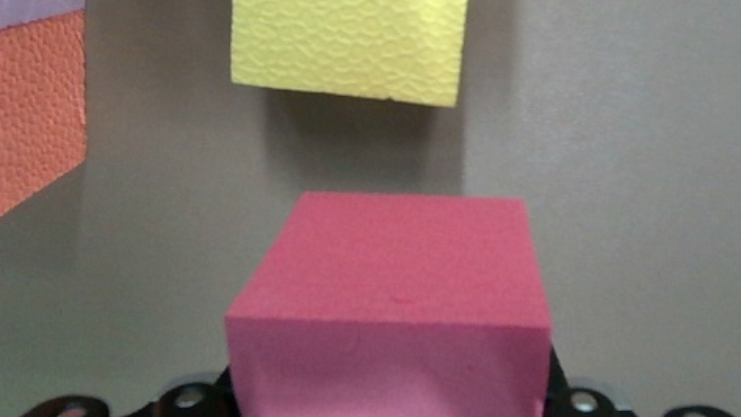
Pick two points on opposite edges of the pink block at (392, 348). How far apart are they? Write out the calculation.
True span ~ 5.8 cm
Endpoints: (229, 348), (549, 348)
Span in the image = 549 - 229 = 320 px
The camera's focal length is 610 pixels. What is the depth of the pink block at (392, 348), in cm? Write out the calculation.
Depth = focal length * true span / span in the image = 610 * 5.8 / 320 = 11.1 cm
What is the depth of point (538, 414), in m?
0.111
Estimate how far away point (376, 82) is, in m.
0.157
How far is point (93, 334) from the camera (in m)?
0.256
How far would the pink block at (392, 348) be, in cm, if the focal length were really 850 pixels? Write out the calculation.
Depth = focal length * true span / span in the image = 850 * 5.8 / 320 = 15.4 cm
